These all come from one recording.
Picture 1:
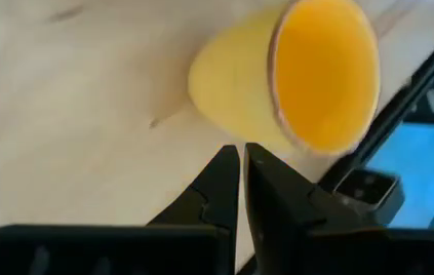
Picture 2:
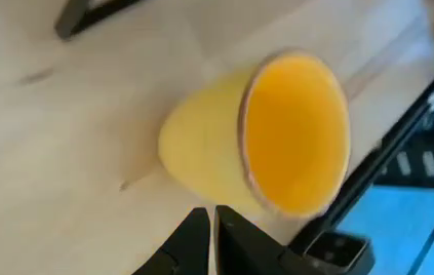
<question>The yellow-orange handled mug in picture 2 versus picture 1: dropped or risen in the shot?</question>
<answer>dropped</answer>
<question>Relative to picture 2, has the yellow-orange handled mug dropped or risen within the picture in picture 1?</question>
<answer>risen</answer>
